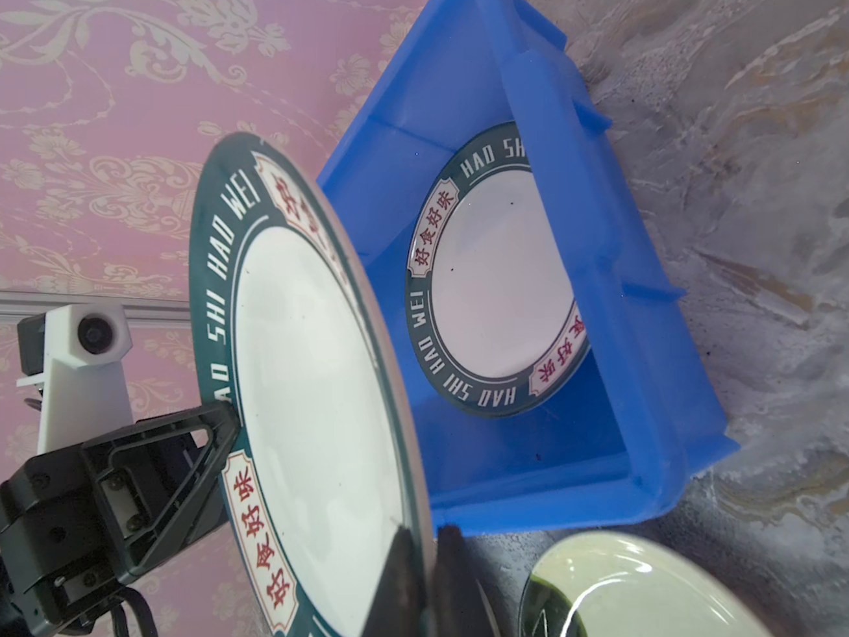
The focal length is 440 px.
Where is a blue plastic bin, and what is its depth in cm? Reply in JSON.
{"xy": [456, 64], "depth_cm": 26.4}
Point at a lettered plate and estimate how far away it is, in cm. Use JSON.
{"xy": [322, 478], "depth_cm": 15.9}
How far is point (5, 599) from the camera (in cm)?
23.1
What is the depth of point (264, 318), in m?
0.175
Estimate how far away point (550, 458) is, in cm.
26.8
